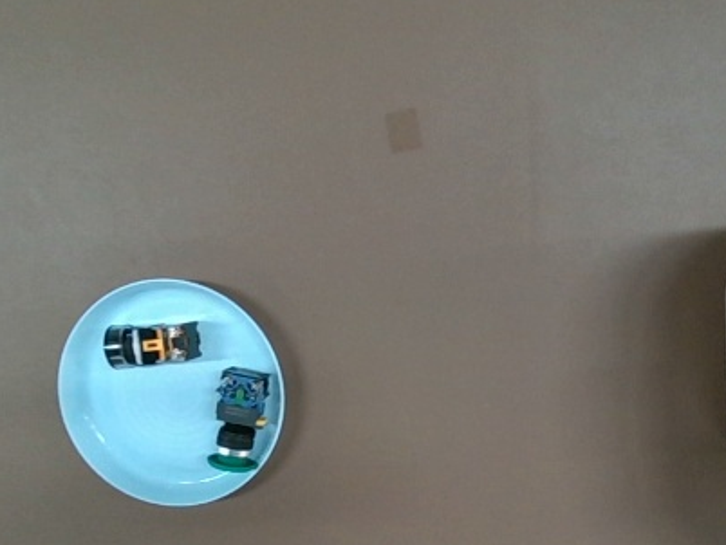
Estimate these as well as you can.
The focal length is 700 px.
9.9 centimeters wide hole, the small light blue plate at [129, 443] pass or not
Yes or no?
No
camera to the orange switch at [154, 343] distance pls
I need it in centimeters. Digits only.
53.0
